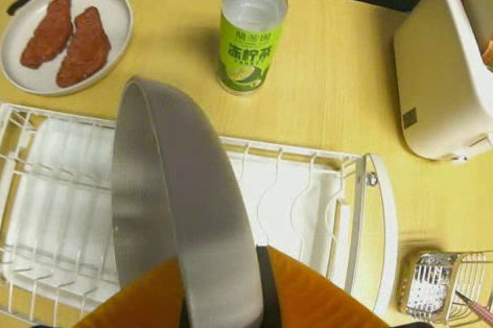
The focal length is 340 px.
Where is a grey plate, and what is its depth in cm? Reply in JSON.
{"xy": [184, 230], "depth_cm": 9.2}
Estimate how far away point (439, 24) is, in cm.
33.8
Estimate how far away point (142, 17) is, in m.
0.46
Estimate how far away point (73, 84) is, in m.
0.40
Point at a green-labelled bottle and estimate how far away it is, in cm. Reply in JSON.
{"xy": [252, 26], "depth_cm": 29.0}
